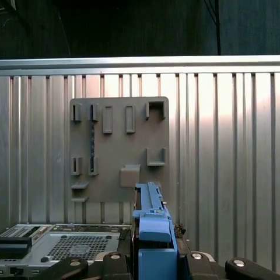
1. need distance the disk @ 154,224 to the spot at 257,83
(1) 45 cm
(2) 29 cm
1
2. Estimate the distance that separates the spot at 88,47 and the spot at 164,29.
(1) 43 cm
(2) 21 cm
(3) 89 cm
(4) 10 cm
1
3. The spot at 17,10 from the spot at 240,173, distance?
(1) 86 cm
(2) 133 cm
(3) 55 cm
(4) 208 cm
2
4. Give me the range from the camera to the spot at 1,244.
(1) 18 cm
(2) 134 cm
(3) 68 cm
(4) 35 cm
4
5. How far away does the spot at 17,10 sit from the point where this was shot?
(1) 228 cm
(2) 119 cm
2
